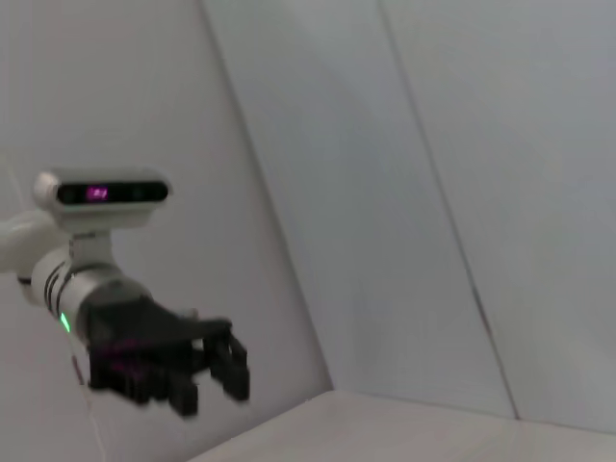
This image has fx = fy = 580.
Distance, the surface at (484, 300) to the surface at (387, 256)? roughly 166mm
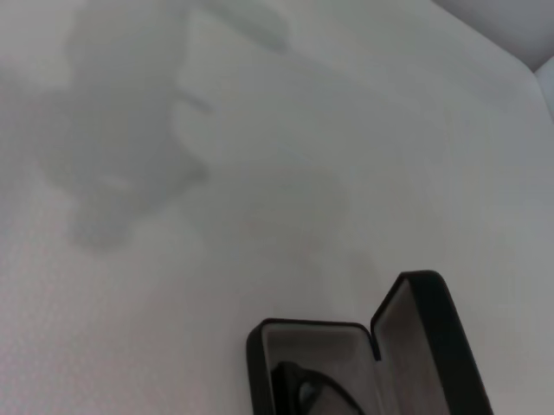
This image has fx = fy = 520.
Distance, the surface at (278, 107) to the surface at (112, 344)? roughly 208mm
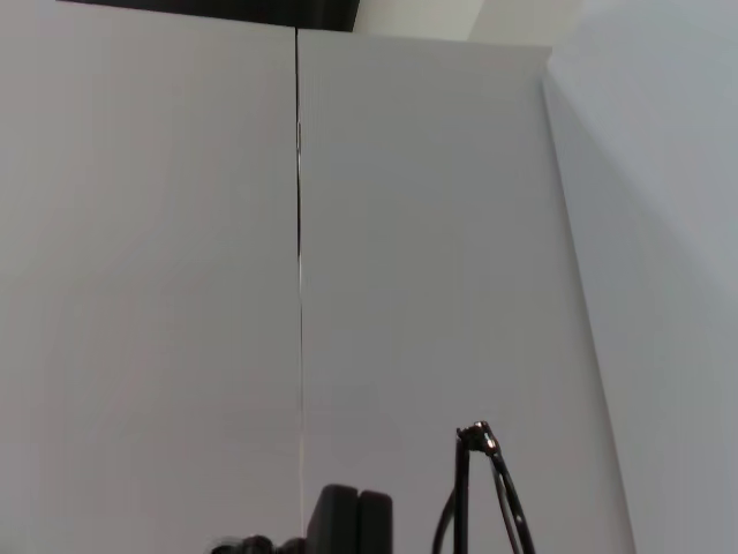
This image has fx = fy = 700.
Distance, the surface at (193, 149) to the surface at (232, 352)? roughly 280mm
